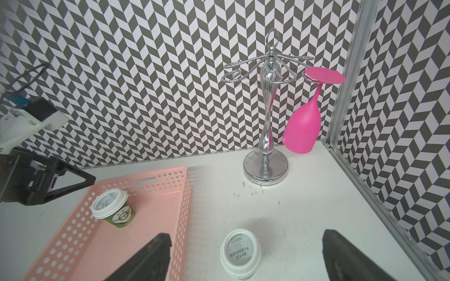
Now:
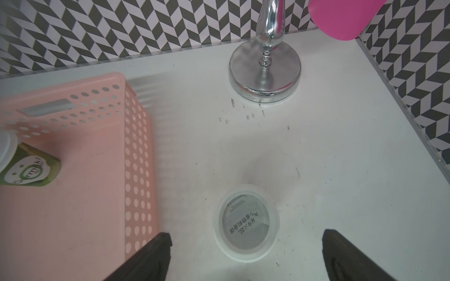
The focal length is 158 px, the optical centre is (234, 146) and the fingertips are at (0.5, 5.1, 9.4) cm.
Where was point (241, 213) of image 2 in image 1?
[238, 246]
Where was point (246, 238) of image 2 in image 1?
[240, 261]
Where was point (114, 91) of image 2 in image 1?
[179, 174]
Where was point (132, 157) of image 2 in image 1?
[182, 210]
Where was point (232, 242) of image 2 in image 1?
[230, 260]
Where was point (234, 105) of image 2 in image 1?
[244, 186]
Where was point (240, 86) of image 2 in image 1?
[249, 175]
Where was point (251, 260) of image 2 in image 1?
[242, 275]
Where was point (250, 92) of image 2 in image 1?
[255, 178]
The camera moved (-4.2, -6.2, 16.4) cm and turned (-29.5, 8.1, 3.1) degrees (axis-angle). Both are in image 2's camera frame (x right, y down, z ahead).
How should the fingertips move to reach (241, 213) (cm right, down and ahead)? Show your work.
In image 1: (238, 246)
Lens distortion: small, but non-square pixels can throw off triangulation
Estimated depth ≈ 17.9 cm
Right of the camera ≈ 0.8 cm
Down from the camera ≈ 7.1 cm
From the fingertips = (right, down, depth) − fingertips = (0.8, 7.1, 17.9) − (0.5, 5.1, 9.4) = (0.3, 2.0, 8.5) cm
Between the fingers? no
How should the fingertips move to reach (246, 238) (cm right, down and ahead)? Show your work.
In image 1: (240, 261)
Lens distortion: small
Corrected for the turn = (240, 261) rotated by (29.5, -8.1, -3.1) degrees = (221, 164)
Parallax in y = 164 − 238 = -74 px
Pixels from centre = 164 − 146 = 18 px
Depth = (focal length × move down − pixels from centre × move ahead) / parallax = (158 × (-6.2) − 18 × 16.4) / (-74) = (-979.6 − 295.2) / (-74) = -1274.8 / (-74) = 17.2 cm
Right of the camera ≈ 1.2 cm
Down from the camera ≈ 9.3 cm
From the fingertips = (right, down, depth) − fingertips = (1.2, 9.3, 17.2) − (0.5, 5.1, 9.4) = (0.7, 4.2, 7.8) cm
Between the fingers? no
